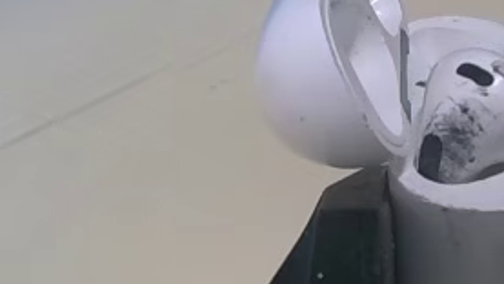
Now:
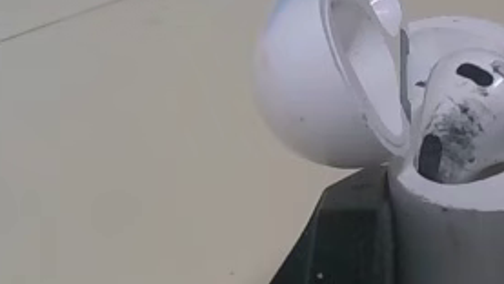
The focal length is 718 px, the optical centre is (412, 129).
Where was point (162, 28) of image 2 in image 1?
[80, 163]
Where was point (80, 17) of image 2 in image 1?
out of view
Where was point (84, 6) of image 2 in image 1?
out of view
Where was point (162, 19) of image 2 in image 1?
[80, 152]
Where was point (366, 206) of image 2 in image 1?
on the gripper
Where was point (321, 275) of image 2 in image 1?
on the gripper
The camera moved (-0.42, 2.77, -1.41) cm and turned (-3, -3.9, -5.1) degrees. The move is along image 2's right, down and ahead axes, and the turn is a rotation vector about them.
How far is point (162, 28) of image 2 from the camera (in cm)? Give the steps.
In image 1: (80, 163)
Lens distortion: small
Without the rotation = (80, 163) rotated by (3, 3.9, 5.1) degrees = (138, 98)
Disparity in y = 98 − 28 = 70 px
Pixels from centre = 98 − 129 = -31 px
Depth = (focal length × move down − pixels from centre × move ahead) ÷ disparity = (718 × 2.77 − (-31) × (-1.41)) ÷ 70 = (1988.86 − 43.71) ÷ 70 = 1945.15 ÷ 70 = 27.8 cm
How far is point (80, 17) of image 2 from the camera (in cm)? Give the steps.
In image 1: out of view, so can't triangulate
Estimated depth ≈ 27.5 cm
